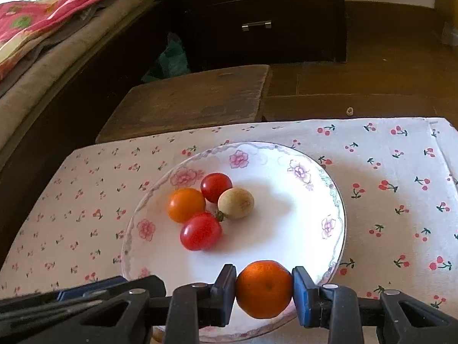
the orange fruit at <186, 204>–the wooden stool at <191, 97> distance ... 238 millimeters
the brown fruit at <236, 202> est. width ... 31 millimeters
the white flowered plate at <298, 216> ↔ the brown fruit at <236, 202> distance ... 53 millimeters
nearest to cam (the wooden stool|the brown fruit at <236, 202>) ... The brown fruit
